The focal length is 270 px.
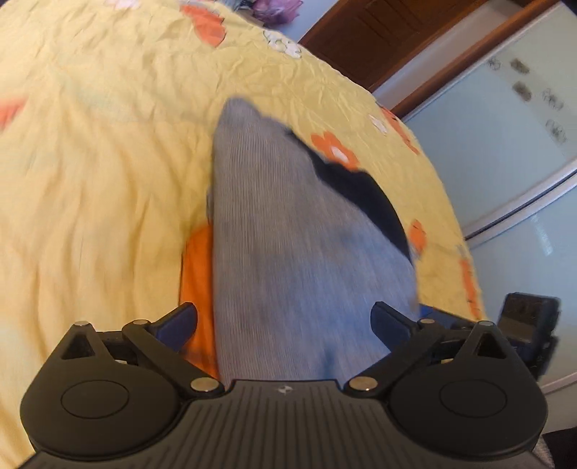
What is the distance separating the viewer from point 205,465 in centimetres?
3.4

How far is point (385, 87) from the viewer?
7.153 ft

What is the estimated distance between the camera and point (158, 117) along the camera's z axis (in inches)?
8.51

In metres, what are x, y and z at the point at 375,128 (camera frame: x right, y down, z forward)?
(0.209, -0.253, 0.560)

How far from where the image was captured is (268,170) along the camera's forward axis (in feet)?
0.791

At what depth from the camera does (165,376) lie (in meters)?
0.064

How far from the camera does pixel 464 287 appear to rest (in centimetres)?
50.2

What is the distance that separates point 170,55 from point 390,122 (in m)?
0.614

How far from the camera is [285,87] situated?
0.393 meters

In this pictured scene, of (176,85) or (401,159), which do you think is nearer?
(176,85)

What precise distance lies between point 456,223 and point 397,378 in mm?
761

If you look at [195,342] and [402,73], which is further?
[402,73]

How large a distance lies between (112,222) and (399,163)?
0.561m

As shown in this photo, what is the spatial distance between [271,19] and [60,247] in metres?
1.957

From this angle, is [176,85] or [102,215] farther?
[176,85]

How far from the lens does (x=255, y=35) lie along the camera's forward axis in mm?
422

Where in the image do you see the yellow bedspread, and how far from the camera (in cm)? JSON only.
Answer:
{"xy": [108, 162], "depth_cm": 16.9}

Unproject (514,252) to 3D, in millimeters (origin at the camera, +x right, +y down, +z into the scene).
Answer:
(879, 53, 753)
